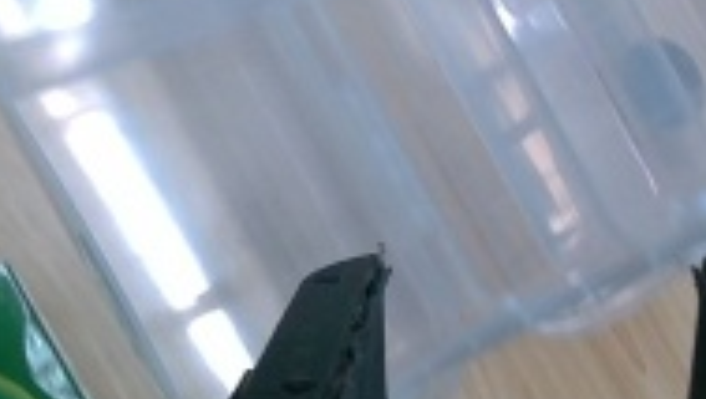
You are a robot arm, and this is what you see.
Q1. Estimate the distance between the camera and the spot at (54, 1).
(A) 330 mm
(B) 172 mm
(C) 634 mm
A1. A

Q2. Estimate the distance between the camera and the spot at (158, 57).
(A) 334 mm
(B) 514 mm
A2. A

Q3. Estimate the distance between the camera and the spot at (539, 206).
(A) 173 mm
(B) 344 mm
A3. B

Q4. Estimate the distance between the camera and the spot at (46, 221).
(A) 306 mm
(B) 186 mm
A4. A

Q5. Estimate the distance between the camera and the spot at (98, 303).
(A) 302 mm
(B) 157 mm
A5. A

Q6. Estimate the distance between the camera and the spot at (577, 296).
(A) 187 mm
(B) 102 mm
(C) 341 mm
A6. C

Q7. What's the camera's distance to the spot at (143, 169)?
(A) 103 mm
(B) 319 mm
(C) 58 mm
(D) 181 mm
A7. B

